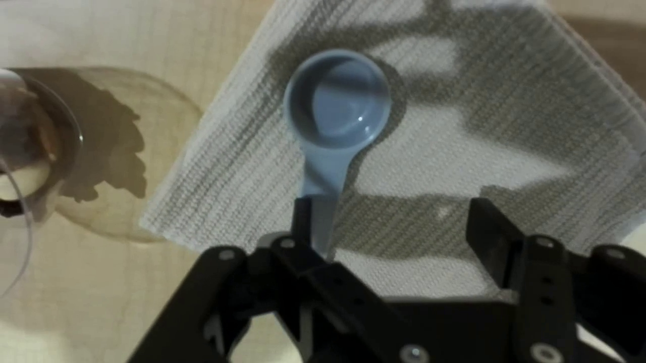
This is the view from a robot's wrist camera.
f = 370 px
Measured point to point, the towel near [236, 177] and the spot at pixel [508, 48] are 12.9 cm apart.
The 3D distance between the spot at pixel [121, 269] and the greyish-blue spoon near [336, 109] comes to 14.9 cm.
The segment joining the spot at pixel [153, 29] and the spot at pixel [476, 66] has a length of 13.6 cm.
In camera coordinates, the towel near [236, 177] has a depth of 16.8 cm.
